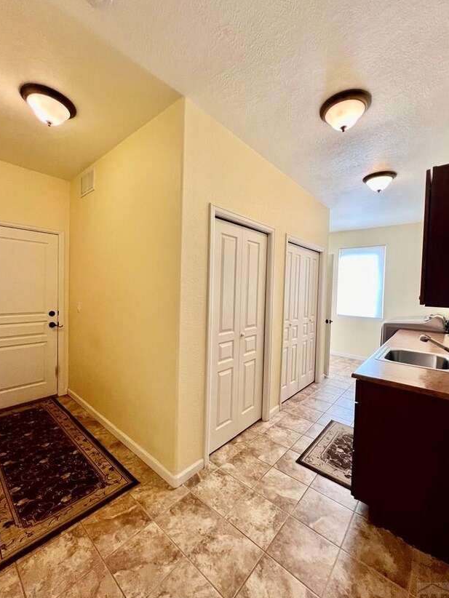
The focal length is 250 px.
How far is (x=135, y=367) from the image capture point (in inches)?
85.7

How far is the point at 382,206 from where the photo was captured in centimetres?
393

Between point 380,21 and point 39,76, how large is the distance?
1986 mm

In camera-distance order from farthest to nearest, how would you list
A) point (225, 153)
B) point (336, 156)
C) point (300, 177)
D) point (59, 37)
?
point (300, 177)
point (336, 156)
point (225, 153)
point (59, 37)

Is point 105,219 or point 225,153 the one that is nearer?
point 225,153

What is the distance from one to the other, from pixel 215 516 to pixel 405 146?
3333mm

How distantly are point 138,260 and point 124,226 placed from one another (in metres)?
0.41

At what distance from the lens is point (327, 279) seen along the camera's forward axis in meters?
4.04

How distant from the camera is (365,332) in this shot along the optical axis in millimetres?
5312

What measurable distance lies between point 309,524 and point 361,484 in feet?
1.37

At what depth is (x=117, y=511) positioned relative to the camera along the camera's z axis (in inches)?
64.1

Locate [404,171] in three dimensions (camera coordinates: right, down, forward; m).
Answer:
(1.98, -1.41, 2.78)

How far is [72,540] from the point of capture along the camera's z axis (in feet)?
4.68

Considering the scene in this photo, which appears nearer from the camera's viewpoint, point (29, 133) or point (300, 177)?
point (29, 133)

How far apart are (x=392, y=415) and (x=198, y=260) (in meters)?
1.60

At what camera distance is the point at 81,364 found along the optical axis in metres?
3.02

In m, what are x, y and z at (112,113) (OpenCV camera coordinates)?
(-0.87, -1.43, 1.91)

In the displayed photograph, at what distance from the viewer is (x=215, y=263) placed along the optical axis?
6.78 feet

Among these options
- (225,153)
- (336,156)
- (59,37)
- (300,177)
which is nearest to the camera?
(59,37)

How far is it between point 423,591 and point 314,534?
1.68 feet

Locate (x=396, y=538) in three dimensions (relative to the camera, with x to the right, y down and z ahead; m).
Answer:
(1.02, 1.43, 1.51)

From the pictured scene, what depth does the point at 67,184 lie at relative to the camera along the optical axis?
3.20 meters
